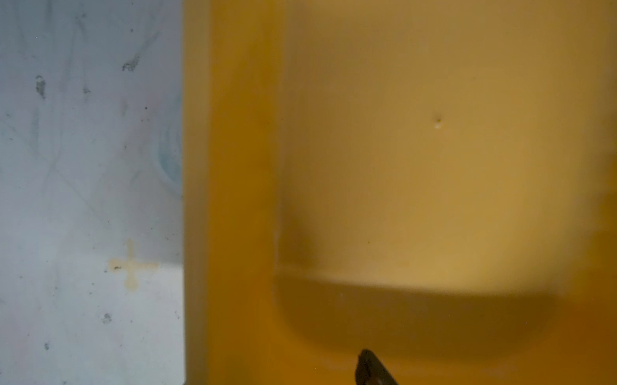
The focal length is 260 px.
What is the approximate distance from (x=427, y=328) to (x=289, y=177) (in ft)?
0.303

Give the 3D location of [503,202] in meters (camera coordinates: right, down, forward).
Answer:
(0.082, 0.005, 0.120)

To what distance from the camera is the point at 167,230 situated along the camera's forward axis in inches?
4.74

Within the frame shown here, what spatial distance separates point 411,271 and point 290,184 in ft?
0.218

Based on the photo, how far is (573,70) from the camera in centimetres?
11.6

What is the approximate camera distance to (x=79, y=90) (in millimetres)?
113

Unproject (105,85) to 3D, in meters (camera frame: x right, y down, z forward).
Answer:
(-0.091, -0.044, 0.113)

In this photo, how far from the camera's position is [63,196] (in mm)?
116

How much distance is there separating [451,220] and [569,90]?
0.064 metres

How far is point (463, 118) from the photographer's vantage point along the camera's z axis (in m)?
0.116

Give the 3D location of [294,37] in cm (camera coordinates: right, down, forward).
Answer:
(-0.6, -5.8, 11.0)

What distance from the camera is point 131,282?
0.399 ft

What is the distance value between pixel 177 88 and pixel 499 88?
13.4 cm

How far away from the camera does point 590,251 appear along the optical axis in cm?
12.0

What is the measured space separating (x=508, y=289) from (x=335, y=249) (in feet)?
0.261

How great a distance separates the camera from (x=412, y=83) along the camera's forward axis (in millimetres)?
113

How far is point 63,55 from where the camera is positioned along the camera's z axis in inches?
4.37

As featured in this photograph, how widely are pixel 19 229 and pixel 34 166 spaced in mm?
31
